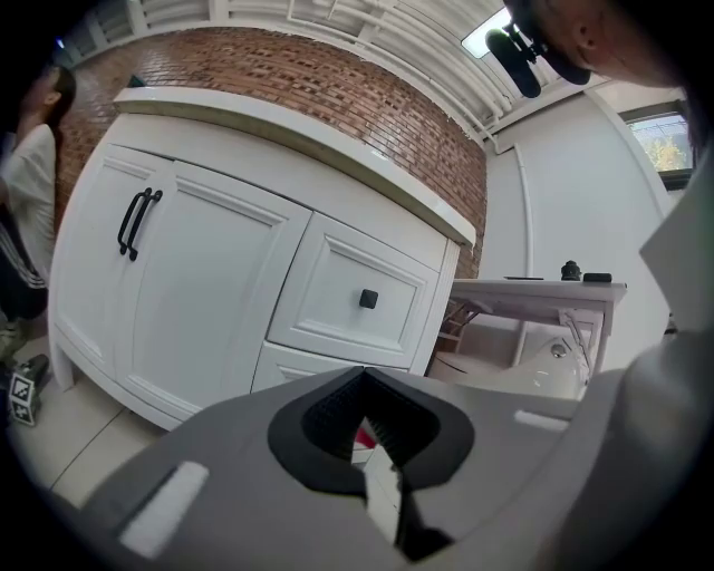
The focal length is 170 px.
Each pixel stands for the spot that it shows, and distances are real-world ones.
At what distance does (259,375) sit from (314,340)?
0.361 feet

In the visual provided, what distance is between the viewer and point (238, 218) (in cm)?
22.4

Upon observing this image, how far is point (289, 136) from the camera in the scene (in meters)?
0.223

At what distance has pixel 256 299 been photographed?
236mm

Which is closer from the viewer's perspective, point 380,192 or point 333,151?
point 333,151

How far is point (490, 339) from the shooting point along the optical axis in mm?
874

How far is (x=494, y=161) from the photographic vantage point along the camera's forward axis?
4.147ft

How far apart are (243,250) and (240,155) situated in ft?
0.584

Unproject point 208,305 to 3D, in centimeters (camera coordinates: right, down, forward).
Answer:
(-23.5, 3.2, 21.0)

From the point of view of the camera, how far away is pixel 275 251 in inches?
9.68

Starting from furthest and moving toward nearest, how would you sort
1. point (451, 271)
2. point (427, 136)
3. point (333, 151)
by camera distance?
point (427, 136) → point (451, 271) → point (333, 151)

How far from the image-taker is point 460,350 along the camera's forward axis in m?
0.997

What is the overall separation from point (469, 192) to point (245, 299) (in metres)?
1.625

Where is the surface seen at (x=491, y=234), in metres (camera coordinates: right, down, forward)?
(1.107, -0.420, 1.165)

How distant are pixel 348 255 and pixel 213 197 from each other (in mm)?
252

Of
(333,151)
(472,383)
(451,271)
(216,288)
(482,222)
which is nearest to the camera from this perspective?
(216,288)

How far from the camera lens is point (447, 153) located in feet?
3.501

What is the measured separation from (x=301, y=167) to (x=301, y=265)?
179 millimetres

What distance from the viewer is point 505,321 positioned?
833 mm

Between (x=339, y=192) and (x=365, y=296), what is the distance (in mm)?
193

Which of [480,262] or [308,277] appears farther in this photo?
[480,262]

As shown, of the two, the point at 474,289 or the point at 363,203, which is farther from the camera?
the point at 474,289

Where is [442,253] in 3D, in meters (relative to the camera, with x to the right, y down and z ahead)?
(0.194, -0.073, 0.365)
